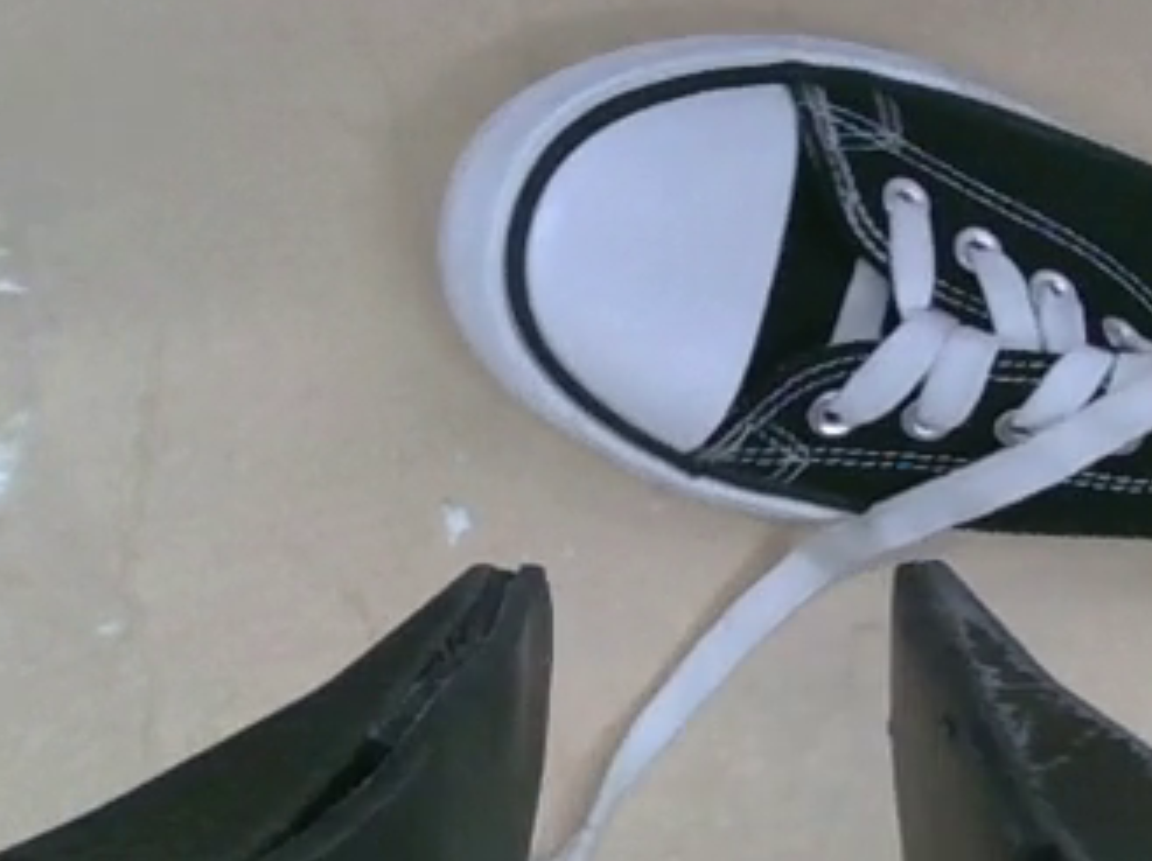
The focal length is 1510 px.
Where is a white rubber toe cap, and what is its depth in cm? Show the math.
Location: (663, 215)
Edges: (605, 408), (689, 97)
Size in the image = sqrt((689 - 605)^2 + (408 - 97)^2) = 322 px
Physical size ≈ 5.7 cm
Depth = focal length * physical size / size in the image = 1510 * 5.7 / 322 = 26.7 cm
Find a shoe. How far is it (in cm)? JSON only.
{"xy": [887, 313], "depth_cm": 27.3}
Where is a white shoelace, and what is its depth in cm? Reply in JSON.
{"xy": [1115, 390], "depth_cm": 28.5}
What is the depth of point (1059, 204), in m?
0.286
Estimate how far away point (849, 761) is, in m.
0.321
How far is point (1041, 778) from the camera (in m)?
0.089
